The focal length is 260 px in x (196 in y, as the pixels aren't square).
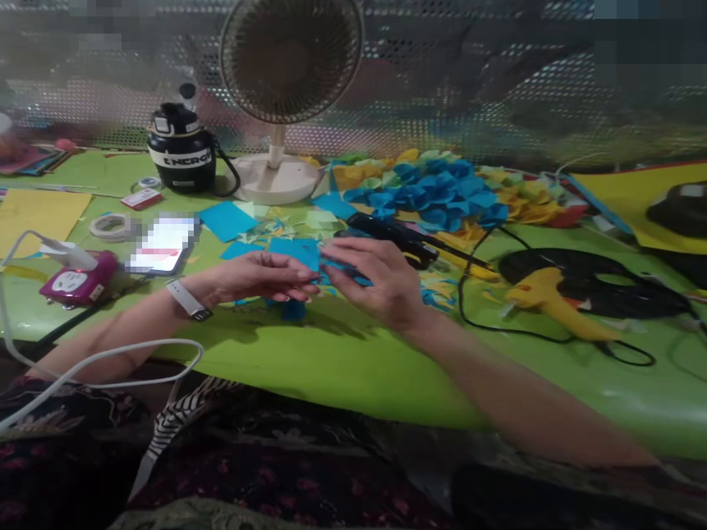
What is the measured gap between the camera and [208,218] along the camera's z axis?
0.402 m

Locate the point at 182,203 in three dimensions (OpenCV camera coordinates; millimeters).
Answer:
(-309, -159, 413)

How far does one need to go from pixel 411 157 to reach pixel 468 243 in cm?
26.6

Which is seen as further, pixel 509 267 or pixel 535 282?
pixel 509 267

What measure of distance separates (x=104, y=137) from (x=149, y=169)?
0.227 metres

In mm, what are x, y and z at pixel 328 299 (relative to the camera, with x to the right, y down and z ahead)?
(-32, 62, 365)

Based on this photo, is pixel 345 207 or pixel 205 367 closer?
pixel 205 367

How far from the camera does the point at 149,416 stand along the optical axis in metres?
0.220

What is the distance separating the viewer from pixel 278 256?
277 mm

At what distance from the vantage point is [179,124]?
0.331m

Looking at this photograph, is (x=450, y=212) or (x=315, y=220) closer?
(x=315, y=220)

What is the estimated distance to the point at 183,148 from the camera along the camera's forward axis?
366mm

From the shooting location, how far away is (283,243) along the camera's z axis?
0.411 metres

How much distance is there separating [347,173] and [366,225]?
22.7cm

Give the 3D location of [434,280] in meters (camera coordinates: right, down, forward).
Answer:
(0.107, 0.032, 0.450)

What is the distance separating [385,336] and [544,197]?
1.550 ft

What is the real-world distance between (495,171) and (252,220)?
466 millimetres

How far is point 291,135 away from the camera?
2.253ft

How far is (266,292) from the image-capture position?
28.8 centimetres

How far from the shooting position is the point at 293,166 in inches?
20.87

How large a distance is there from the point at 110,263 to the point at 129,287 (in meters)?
0.056
